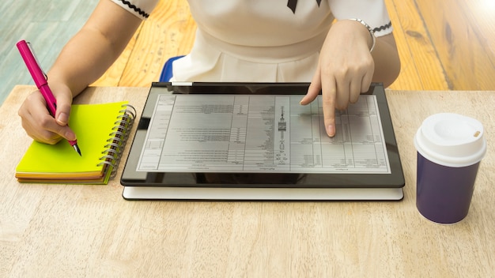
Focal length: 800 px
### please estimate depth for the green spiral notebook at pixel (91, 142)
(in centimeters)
approximately 100.8 cm

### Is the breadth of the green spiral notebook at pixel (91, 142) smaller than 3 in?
no

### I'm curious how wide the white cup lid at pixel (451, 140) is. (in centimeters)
approximately 7.2 cm

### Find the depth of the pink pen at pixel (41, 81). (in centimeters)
approximately 102.0 cm

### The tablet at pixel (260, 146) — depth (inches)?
approximately 37.8 in

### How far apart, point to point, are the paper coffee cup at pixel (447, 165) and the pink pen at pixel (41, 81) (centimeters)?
approximately 51.8 cm

